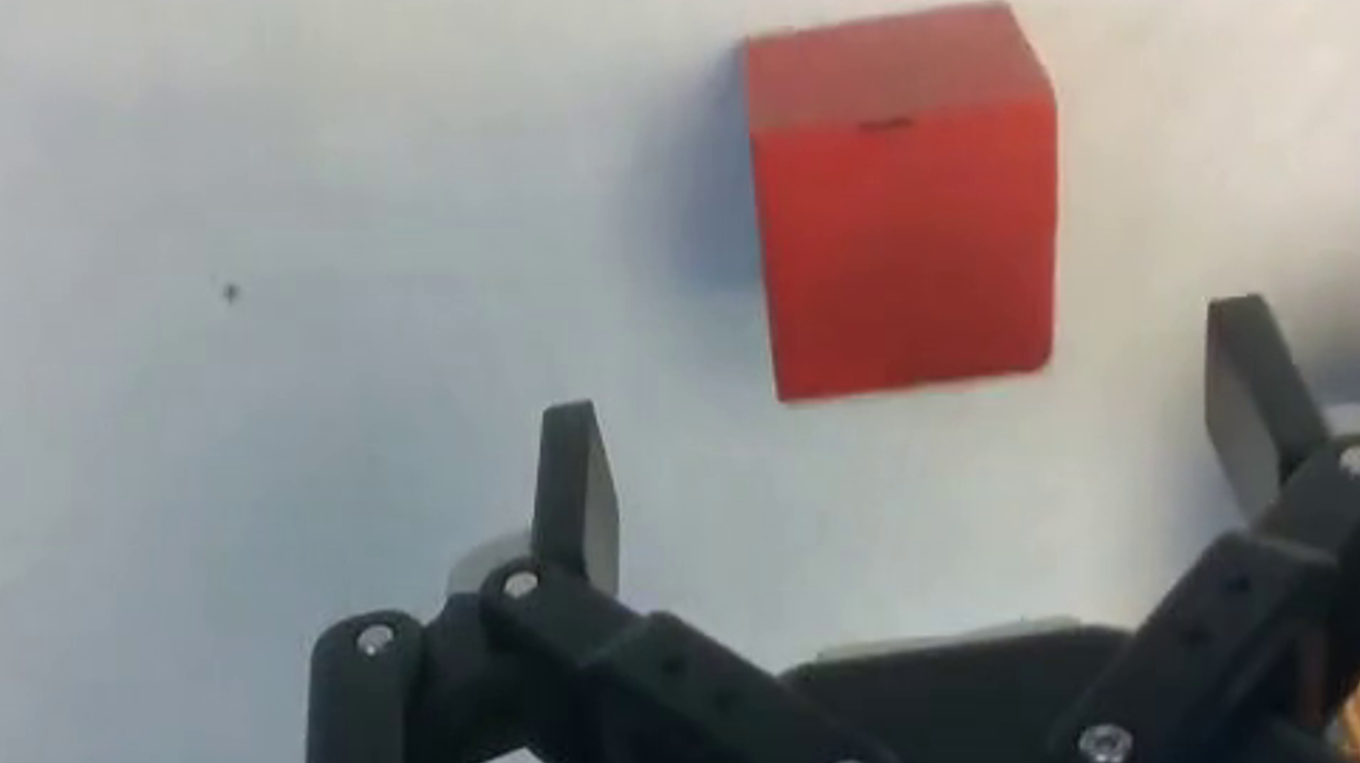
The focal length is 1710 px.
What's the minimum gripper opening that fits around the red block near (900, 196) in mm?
49 millimetres.

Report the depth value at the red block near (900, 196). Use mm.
280 millimetres.

